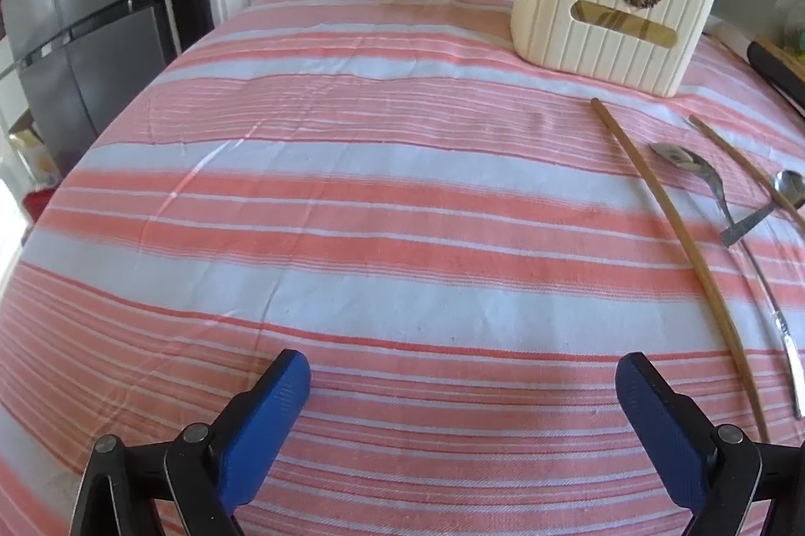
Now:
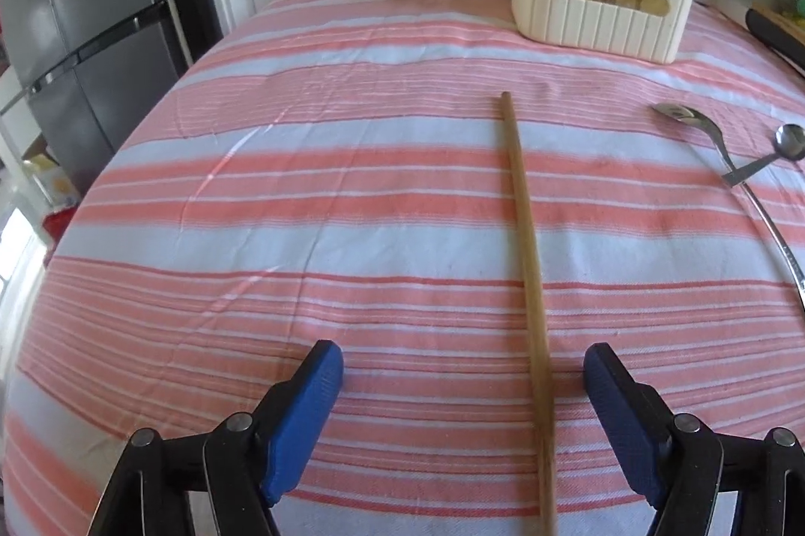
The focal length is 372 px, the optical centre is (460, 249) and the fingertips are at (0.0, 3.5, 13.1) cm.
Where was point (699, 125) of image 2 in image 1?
[698, 172]
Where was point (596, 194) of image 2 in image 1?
[585, 249]
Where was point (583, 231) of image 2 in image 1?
[569, 293]
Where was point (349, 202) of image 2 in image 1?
[315, 242]
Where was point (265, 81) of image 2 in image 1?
[242, 87]
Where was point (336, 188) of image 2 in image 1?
[302, 223]
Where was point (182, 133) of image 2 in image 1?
[151, 138]
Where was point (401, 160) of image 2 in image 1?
[375, 195]
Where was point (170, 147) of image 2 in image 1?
[137, 153]
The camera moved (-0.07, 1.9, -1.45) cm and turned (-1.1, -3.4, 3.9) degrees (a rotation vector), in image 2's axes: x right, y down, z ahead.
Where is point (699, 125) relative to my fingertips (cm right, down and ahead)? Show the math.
In image 1: (698, 172)
Lens distortion: too large to triangulate
Depth by eye ~ 19.9 cm
Right of the camera ~ 15.8 cm
Down from the camera ~ -8.2 cm
Offset = (right, down, depth) - fingertips = (15.8, -8.2, 19.9) - (0.0, 3.5, 13.1) = (15.8, -11.7, 6.8) cm
Between the fingers? no
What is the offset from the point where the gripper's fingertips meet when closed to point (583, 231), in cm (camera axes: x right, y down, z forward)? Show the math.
In image 1: (569, 293)
Lens distortion: small
Corrected for the turn = (569, 293) rotated by (1.1, 3.4, -3.9) degrees = (596, 278)
Shift in y = 278 - 231 = 47 px
Pixels from centre = 278 - 249 = 29 px
Depth = (focal length * move down - pixels from centre * move ahead) / shift = (372 * 1.9 - 29 * (-1.45)) / 47 = (706.8 - (-42.05)) / 47 = 748.85 / 47 = 15.9 cm
Right of the camera ~ 5.5 cm
Down from the camera ~ -0.8 cm
Offset = (right, down, depth) - fingertips = (5.5, -0.8, 15.9) - (0.0, 3.5, 13.1) = (5.5, -4.3, 2.8) cm
Between the fingers? no
